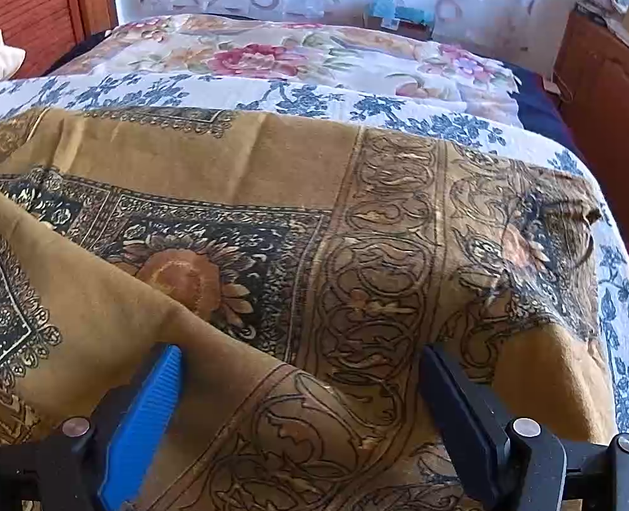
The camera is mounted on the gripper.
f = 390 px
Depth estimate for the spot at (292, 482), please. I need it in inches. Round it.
approx. 4 in
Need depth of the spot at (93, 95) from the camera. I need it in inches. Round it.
approx. 10 in
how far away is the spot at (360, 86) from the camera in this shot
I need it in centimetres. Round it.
approx. 86 cm
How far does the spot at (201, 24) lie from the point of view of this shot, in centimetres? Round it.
approx. 111 cm
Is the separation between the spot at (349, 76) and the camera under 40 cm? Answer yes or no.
no
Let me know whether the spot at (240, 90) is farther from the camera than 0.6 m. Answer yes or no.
no
